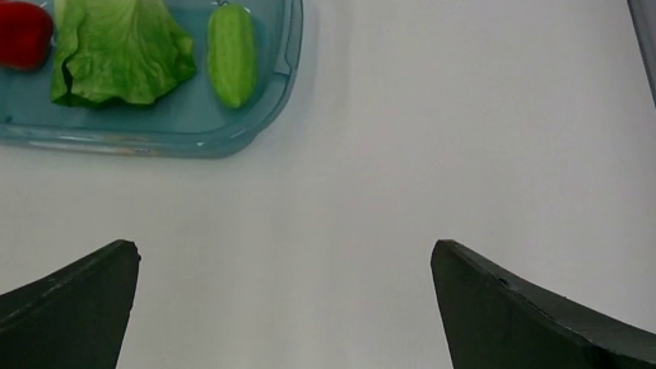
The side of the image the red pepper must move toward to reach the leafy cabbage is the right.
If the red pepper were picked up and set down at the green cucumber, it would have traveled across the image to the right.
